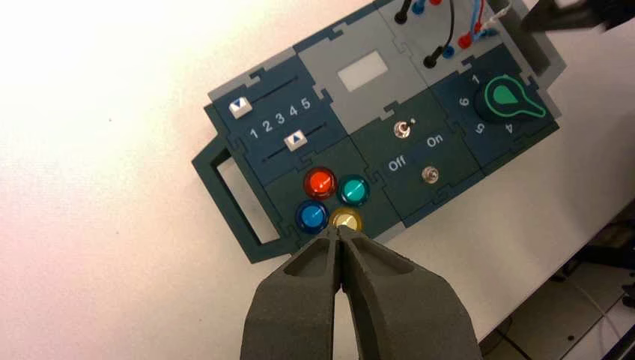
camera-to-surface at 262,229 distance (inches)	15
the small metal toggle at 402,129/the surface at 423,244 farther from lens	surface at 423,244
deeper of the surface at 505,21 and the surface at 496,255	surface at 496,255
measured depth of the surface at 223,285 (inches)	15
